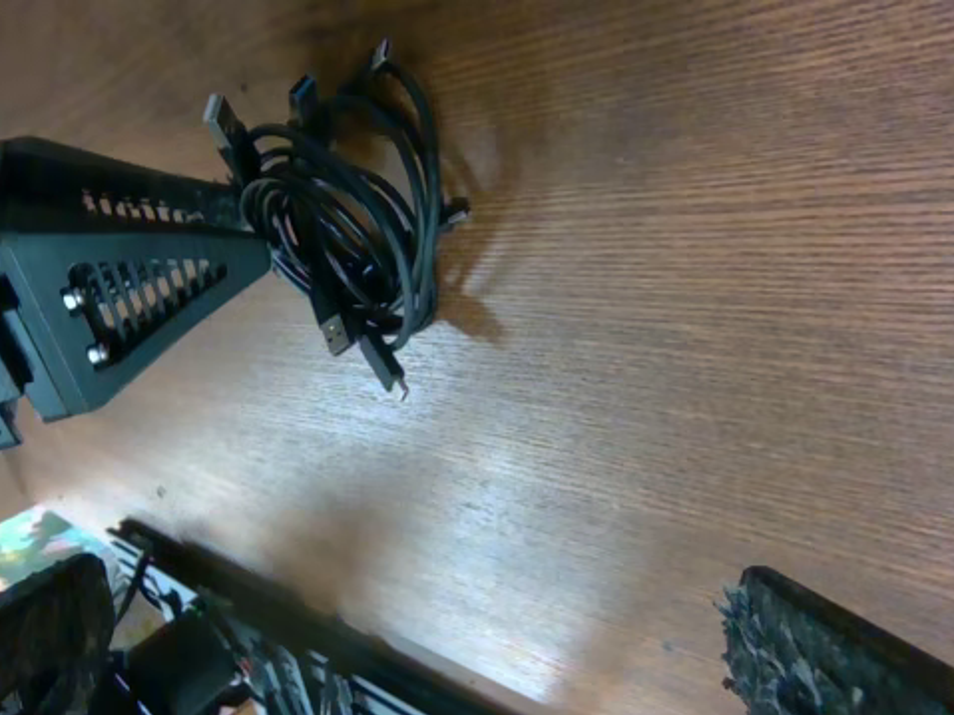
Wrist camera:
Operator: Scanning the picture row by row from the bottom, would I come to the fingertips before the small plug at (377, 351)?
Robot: yes
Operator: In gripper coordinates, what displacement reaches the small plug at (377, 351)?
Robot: left by 20mm, down by 31mm and forward by 157mm
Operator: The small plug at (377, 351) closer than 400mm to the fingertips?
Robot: yes
